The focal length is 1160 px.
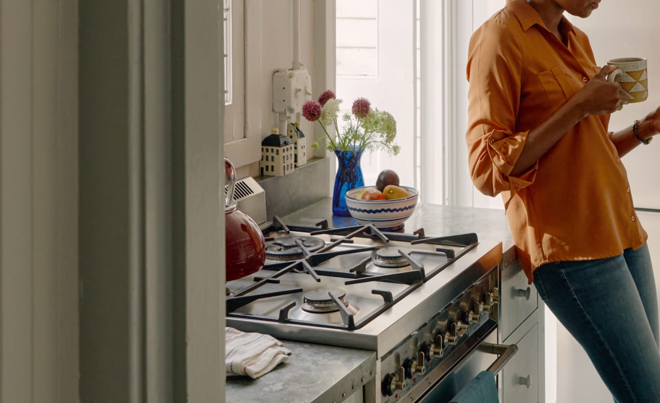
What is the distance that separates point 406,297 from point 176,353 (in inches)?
36.1

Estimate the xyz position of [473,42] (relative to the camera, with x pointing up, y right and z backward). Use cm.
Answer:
(34, 30, -246)

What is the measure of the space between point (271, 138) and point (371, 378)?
3.86ft

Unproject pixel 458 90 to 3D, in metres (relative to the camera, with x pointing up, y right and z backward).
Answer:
(0.41, 0.47, -4.27)

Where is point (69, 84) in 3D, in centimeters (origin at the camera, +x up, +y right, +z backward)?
(12, -26, -117)

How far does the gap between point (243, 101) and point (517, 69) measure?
0.75 metres

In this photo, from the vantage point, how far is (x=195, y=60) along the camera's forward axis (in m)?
1.22

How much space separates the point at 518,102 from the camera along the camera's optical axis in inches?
94.5

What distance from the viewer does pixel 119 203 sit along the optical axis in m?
1.17

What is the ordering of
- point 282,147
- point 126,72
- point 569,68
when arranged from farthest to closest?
point 282,147 → point 569,68 → point 126,72

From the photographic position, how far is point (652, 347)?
2412mm

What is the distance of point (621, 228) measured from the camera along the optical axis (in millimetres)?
2448

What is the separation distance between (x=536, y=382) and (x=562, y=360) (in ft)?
3.64

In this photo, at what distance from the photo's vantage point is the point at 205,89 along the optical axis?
1.25m

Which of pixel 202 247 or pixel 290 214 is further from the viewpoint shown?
pixel 290 214

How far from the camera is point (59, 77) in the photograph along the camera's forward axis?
116 cm

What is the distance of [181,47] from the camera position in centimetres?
120

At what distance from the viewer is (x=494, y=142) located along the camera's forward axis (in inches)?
91.9

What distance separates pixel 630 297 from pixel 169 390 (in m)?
1.41

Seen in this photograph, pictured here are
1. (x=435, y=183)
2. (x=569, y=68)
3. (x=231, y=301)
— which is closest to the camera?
(x=231, y=301)

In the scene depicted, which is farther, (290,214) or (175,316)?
(290,214)

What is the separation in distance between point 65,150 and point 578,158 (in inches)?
56.7

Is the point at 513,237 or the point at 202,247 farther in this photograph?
the point at 513,237
